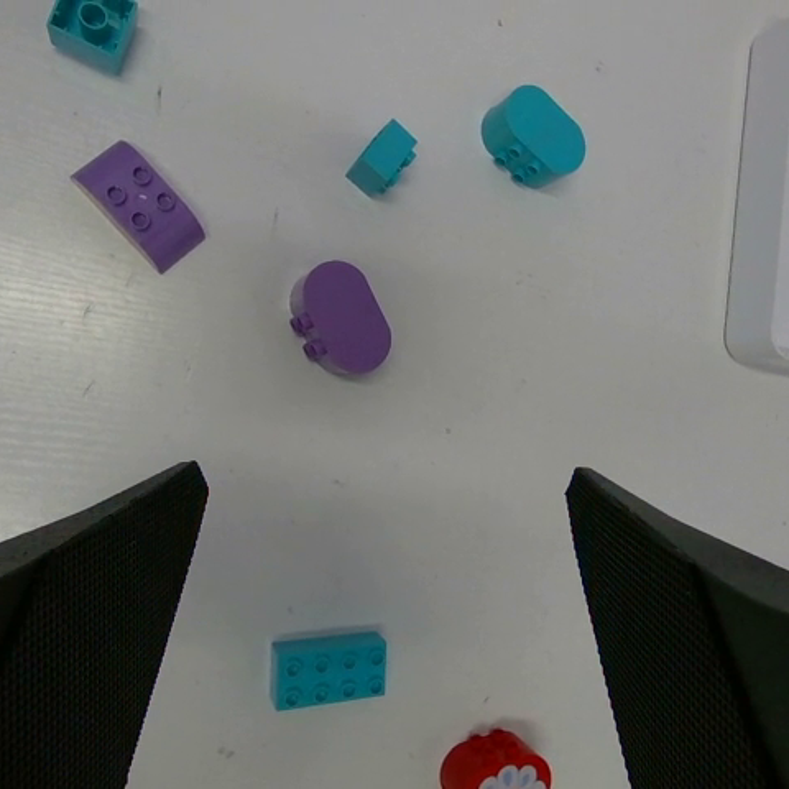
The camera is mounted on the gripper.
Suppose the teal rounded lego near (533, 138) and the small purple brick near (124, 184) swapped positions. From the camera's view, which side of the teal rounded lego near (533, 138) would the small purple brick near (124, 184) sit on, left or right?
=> Right
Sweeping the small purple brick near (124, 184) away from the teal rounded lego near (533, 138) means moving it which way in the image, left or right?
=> Left
